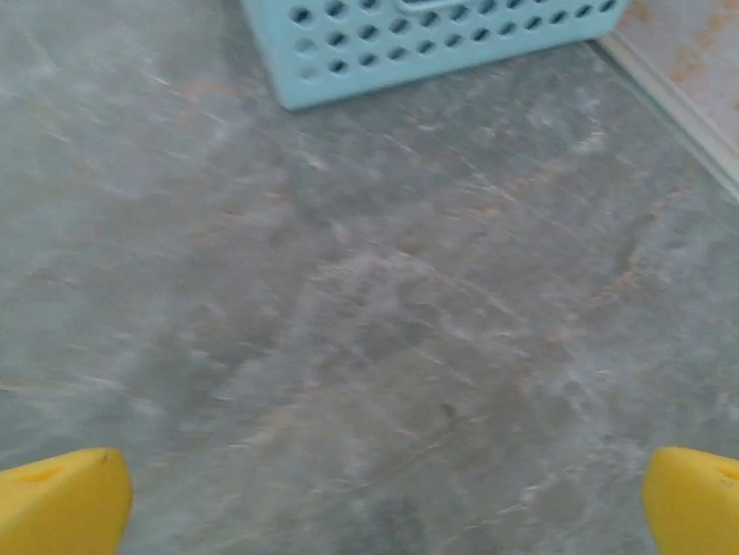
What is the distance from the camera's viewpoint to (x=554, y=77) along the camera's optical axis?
27.1 centimetres

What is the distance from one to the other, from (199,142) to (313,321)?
0.112 m

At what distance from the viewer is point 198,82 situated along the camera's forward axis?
273mm

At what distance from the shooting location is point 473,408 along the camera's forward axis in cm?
19.3

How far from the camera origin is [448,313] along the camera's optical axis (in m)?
0.211

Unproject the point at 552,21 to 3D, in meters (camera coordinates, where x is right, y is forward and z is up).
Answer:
(0.094, 0.261, 0.132)

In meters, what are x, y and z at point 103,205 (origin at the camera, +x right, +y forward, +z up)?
(-0.122, 0.238, 0.033)

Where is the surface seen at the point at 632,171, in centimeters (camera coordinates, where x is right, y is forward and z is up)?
(12.6, 24.3, 5.1)

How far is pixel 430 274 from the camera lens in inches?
8.63

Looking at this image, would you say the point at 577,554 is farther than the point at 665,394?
No

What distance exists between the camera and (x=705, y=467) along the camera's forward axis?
78 millimetres

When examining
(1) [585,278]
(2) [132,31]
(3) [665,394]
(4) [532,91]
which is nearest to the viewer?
(3) [665,394]

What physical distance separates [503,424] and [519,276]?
63 mm

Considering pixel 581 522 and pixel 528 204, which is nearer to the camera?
pixel 581 522

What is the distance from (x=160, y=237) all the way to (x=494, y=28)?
18.6 centimetres

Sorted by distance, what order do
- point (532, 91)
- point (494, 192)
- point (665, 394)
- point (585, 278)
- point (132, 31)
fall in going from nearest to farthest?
point (665, 394)
point (585, 278)
point (494, 192)
point (532, 91)
point (132, 31)

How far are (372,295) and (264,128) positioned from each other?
0.106 m

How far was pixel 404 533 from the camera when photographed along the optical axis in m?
0.175

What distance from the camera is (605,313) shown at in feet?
0.687

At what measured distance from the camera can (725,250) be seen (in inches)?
8.74

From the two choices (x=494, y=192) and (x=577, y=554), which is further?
(x=494, y=192)

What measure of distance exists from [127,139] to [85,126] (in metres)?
0.025

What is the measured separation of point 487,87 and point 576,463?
7.37 inches
